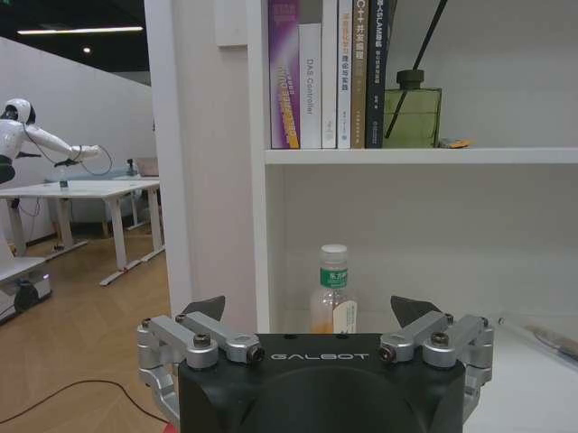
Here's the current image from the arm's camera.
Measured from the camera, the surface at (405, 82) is 54.1 cm away.
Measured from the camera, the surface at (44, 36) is 554.6 cm away.
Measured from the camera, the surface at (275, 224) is 57.7 cm away.
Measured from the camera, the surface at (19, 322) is 225.0 cm away.
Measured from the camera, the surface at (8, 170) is 226.3 cm away.
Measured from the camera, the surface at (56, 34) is 551.6 cm away.
